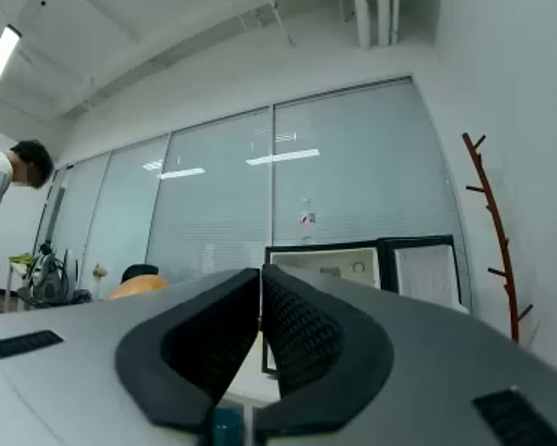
Judging from the image, how far is the surface at (409,105) from the surface at (248,202)?
Answer:
around 127 cm
What's the depth of the surface at (224,123) in this frame?
Answer:
around 169 cm
I want to know how far the surface at (297,120) is from the camera.
Answer:
around 148 cm
The surface at (135,154) is it farther from camera than the surface at (279,163)?
Answer:
yes
Which is closest to the camera between the surface at (409,105) and the surface at (199,109)?
Answer:
the surface at (409,105)
